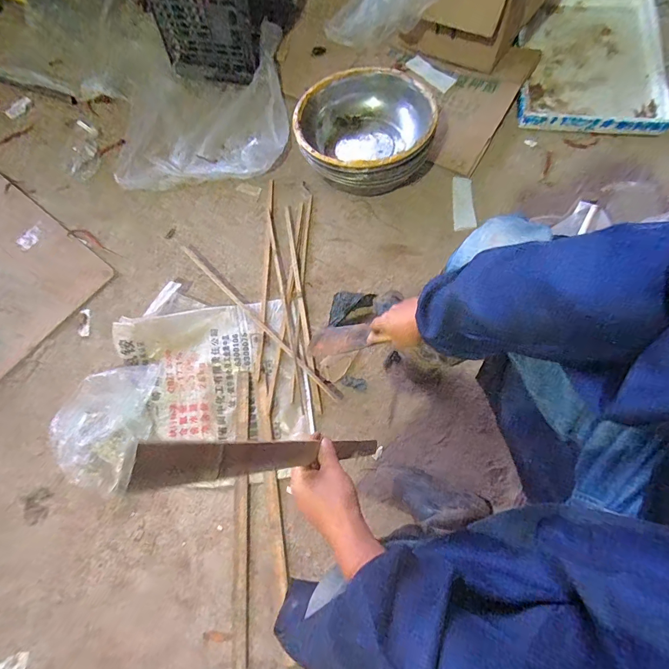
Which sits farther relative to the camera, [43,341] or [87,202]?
[87,202]

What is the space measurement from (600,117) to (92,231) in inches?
60.25

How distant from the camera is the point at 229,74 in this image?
1196 millimetres

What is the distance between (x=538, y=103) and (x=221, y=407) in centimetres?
131.4

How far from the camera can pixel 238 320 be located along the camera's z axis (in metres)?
0.951

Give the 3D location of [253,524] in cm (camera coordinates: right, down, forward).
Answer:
(-18.5, 43.0, 82.5)

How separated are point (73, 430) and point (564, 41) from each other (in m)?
1.894

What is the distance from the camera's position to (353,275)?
1.005 meters

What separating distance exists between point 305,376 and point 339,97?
0.821m

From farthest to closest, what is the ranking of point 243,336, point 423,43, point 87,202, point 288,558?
1. point 423,43
2. point 87,202
3. point 243,336
4. point 288,558

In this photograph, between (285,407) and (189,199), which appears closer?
(285,407)

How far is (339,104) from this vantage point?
3.538 ft

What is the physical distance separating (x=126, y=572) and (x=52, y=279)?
0.776 meters

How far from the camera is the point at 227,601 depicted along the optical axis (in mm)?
779

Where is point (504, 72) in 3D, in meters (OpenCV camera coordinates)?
(0.537, -0.826, 1.150)

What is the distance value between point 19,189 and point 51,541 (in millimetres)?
986

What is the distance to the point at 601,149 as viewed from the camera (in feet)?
3.916

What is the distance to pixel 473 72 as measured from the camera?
1.166 m

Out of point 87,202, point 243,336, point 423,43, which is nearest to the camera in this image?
point 243,336

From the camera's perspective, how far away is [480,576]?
0.366 m

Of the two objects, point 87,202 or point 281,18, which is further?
point 281,18

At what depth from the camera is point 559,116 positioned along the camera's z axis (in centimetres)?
111.3

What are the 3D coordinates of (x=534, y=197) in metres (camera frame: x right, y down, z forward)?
(0.604, -0.414, 1.101)
